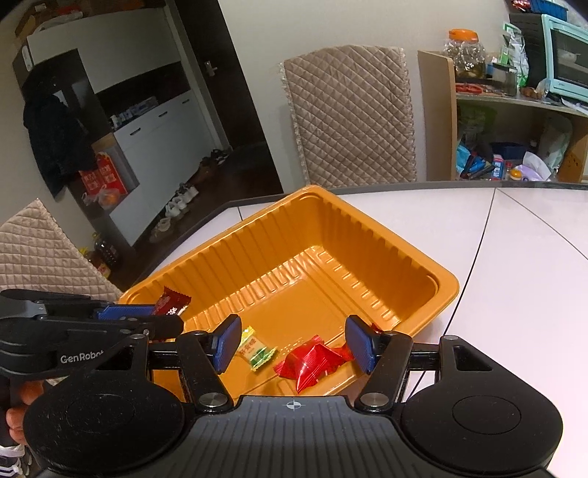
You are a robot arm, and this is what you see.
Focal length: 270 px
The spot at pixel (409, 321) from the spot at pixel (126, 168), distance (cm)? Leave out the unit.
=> 224.0
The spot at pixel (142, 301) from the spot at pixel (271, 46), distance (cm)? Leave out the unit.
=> 110.8
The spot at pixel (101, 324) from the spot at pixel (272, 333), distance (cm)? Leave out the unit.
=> 17.5
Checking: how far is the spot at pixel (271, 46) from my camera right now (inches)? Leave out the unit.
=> 35.6
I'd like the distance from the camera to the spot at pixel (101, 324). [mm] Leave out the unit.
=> 122
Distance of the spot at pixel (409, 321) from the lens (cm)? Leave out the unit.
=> 16.9
